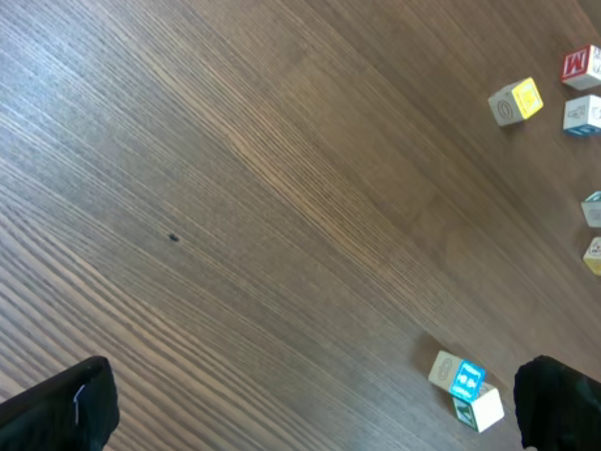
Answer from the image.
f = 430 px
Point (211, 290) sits 31.0cm from the camera.
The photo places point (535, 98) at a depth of 37.3cm.
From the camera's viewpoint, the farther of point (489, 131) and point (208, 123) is point (489, 131).
